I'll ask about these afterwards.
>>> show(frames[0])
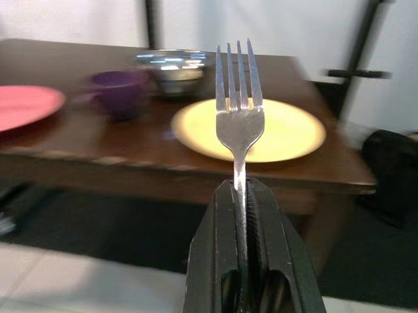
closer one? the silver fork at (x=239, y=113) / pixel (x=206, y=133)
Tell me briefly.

The silver fork at (x=239, y=113) is the nearer one.

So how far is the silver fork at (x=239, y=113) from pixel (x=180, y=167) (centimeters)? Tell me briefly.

About 22.4 cm apart.

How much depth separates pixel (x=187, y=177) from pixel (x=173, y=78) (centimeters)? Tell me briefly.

15.0 cm farther.

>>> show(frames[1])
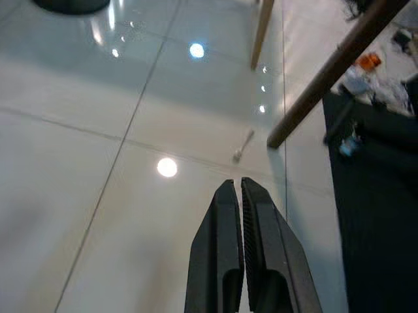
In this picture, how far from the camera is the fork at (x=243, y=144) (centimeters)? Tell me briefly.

Around 92.8 cm.

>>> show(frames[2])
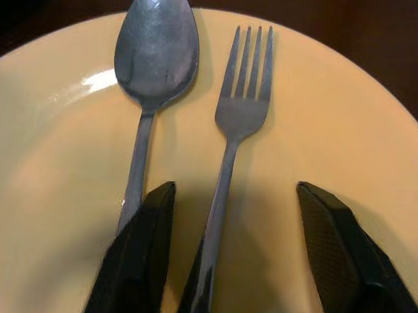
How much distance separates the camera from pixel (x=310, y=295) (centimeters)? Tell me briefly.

Maybe 9.0 cm.

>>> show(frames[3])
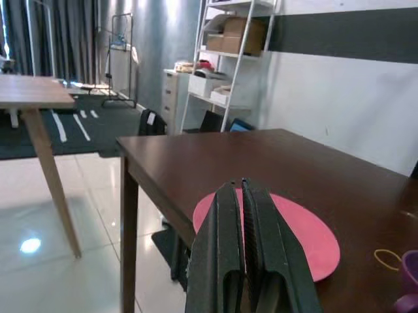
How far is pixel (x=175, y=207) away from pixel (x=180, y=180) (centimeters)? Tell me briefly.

About 9.0 cm.

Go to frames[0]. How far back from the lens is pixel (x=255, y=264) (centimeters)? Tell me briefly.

That's 7.3 cm.

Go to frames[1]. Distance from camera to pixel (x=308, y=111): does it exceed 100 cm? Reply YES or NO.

NO.

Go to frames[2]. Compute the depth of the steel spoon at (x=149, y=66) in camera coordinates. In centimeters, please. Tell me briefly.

I'd say 12.3 cm.

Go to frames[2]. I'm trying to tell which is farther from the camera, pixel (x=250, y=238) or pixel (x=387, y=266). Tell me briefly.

Pixel (x=250, y=238) sits farther back.

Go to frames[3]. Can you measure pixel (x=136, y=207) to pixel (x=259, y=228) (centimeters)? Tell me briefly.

Close to 68.4 cm.

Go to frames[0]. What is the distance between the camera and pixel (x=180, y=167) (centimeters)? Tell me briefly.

It's roughly 34.3 cm from the lens.

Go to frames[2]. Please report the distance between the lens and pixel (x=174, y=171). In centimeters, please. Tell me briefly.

Its depth is about 11.3 cm.

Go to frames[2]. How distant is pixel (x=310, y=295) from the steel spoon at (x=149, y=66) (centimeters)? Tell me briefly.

I'd say 10.6 cm.

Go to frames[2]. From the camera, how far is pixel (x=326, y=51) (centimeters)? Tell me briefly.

Estimated at 14.0 cm.

